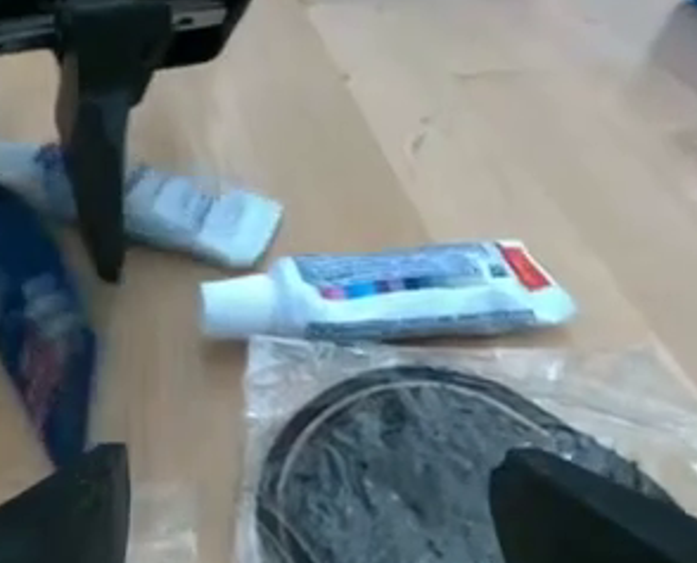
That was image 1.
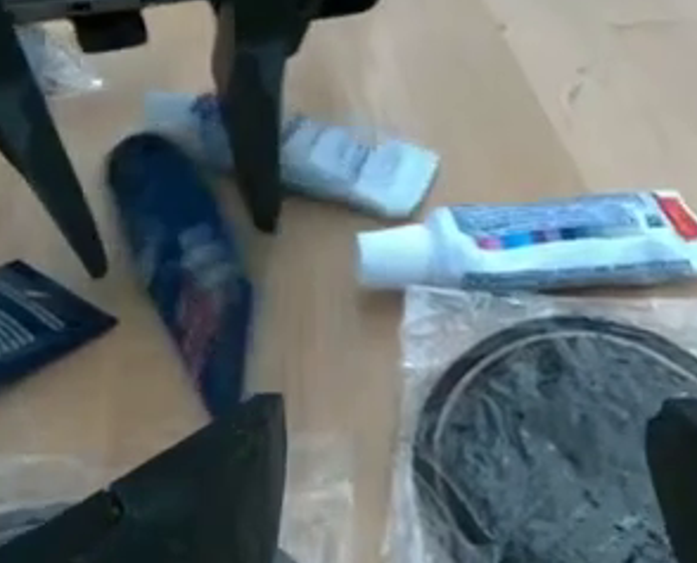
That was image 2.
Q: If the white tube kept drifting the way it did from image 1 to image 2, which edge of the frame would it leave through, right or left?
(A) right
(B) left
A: (A) right
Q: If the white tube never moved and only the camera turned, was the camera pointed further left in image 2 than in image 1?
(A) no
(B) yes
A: (B) yes
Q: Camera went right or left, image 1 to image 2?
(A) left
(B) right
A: (A) left
